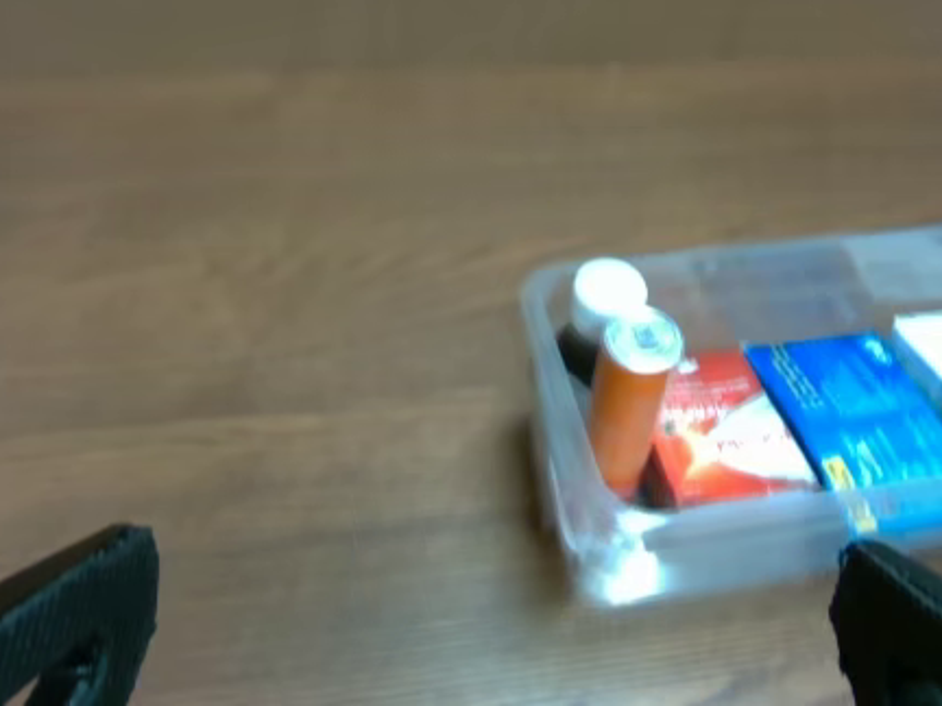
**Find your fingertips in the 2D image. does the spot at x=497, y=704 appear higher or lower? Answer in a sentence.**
In the 2D image, the spot at x=497, y=704 appears lower than the fingertips.

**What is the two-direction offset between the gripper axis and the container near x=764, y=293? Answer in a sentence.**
In the gripper frame, pointing the fingers straight at the container near x=764, y=293 calls for a shift of 137 millimetres right and 75 millimetres down.

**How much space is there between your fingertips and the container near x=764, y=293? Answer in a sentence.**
The straight-line distance between the gripper tips and the container near x=764, y=293 is 300 millimetres.

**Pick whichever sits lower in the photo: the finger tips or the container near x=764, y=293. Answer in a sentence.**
The finger tips are lower in the photo.

